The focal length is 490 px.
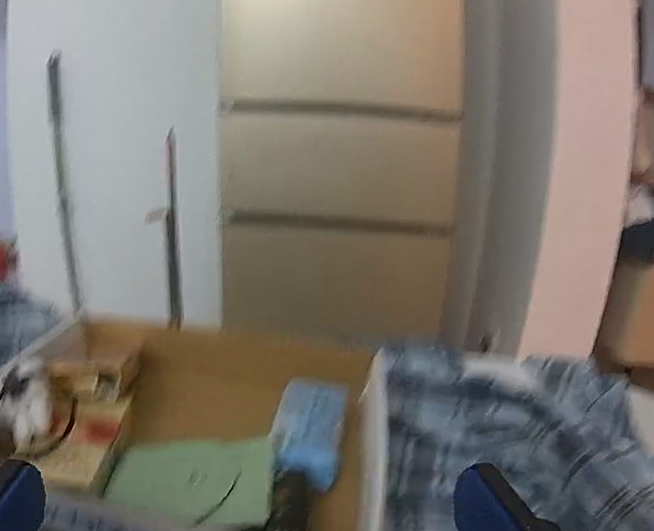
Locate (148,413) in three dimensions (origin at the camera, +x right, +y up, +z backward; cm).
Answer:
(-12.1, -10.1, -30.9)

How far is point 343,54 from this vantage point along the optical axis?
971mm

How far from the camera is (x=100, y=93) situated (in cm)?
147.2

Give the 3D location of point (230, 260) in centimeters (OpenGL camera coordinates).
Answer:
(-21.8, 1.2, -110.1)

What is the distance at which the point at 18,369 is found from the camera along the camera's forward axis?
0.249m

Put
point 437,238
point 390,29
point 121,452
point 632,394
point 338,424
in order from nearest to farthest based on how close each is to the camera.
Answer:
point 121,452 < point 338,424 < point 632,394 < point 390,29 < point 437,238

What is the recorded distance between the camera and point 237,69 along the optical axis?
38.68 inches

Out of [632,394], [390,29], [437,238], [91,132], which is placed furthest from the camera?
[91,132]

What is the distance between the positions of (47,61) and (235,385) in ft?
5.339

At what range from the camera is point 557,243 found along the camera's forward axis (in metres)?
1.148

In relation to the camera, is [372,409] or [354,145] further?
[354,145]

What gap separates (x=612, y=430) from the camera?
0.301 m

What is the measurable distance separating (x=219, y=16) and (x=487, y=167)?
3.237 feet

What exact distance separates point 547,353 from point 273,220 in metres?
0.810

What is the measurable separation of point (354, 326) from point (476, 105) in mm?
875

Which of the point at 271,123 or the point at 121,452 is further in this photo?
the point at 271,123

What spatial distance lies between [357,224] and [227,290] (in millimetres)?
335

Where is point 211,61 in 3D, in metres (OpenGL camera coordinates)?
(-0.345, 0.663, -1.448)

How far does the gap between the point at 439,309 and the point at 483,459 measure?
0.842 m

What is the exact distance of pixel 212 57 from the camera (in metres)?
1.444

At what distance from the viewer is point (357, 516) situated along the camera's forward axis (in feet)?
0.801

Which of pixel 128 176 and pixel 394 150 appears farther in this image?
pixel 128 176

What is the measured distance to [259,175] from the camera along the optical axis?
1.049 m
